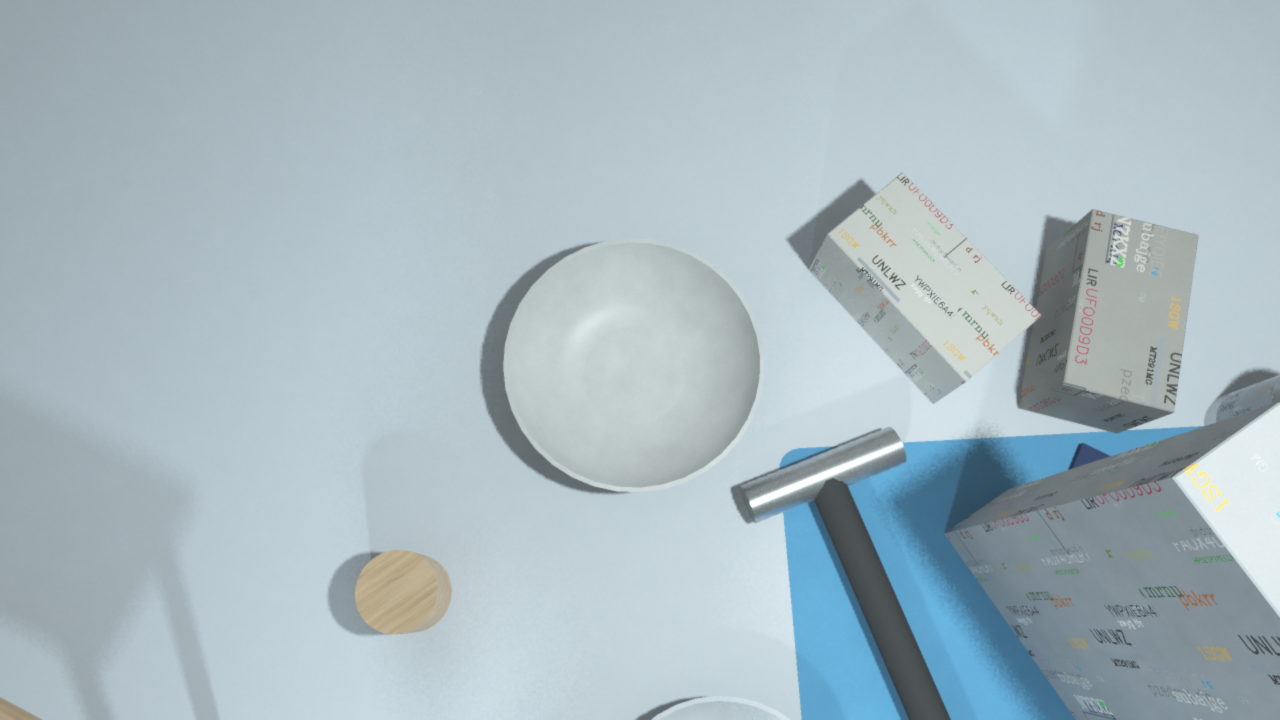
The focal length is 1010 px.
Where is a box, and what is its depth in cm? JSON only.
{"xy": [1110, 323], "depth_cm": 63.9}
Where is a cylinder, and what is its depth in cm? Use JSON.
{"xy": [402, 592], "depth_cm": 62.3}
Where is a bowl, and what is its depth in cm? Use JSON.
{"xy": [634, 365], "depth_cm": 70.6}
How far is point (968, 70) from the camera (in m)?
0.768
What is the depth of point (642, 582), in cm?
67.5
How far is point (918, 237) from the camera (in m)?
0.658
